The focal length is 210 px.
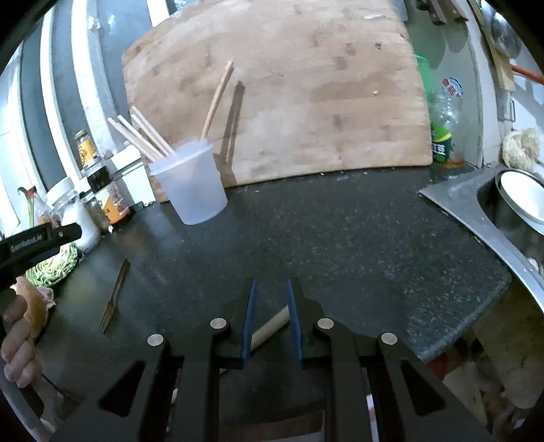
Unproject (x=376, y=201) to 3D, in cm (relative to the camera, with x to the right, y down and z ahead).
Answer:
(11.9, -3.2, 21.7)

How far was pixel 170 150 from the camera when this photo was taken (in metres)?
0.276

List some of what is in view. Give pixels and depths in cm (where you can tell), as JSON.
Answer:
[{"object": "bowl", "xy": [524, 197]}, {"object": "light wooden handle", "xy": [270, 328], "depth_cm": 13.0}, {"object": "fork", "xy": [109, 309], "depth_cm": 17.8}, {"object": "sink", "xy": [493, 211]}, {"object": "cup", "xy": [194, 184], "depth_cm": 25.7}]

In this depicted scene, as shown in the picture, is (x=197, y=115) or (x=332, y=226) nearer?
(x=332, y=226)

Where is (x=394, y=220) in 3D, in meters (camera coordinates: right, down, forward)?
(0.121, -0.009, 0.183)

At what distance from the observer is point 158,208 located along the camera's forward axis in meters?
0.405

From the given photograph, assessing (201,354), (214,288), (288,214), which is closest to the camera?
(201,354)

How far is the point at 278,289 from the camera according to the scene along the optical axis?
160 millimetres

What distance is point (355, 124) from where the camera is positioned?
254mm

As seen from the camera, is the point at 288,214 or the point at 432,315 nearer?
the point at 432,315

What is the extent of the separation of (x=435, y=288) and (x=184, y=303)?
20.7 cm

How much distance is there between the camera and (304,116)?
26.8cm

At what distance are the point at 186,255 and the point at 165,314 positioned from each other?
0.270 ft

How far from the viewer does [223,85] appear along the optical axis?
0.234m

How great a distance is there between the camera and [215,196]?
0.286m

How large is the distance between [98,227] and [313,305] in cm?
53.2

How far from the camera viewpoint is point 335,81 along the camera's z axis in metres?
0.229

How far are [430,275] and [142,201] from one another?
55.3 centimetres
